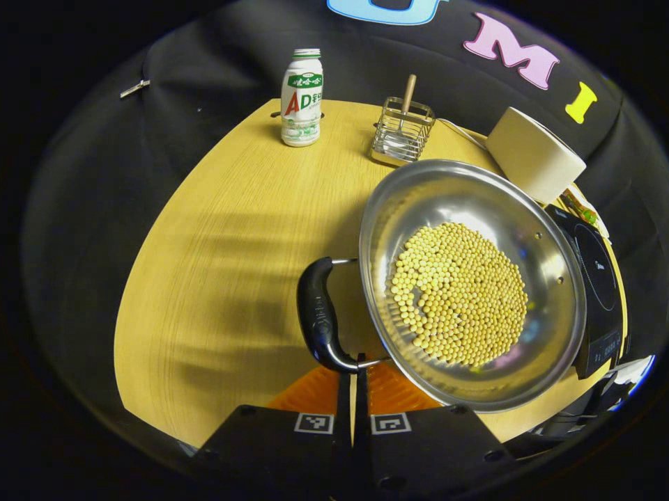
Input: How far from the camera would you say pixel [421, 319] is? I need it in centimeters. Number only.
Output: 18.9
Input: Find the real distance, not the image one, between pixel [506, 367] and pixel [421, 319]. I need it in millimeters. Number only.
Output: 122
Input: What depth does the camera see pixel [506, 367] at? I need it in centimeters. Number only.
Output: 14.8
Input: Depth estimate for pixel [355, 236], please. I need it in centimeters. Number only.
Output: 23.7
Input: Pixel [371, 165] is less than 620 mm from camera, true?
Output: Yes.
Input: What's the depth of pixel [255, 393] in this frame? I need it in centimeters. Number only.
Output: 14.2
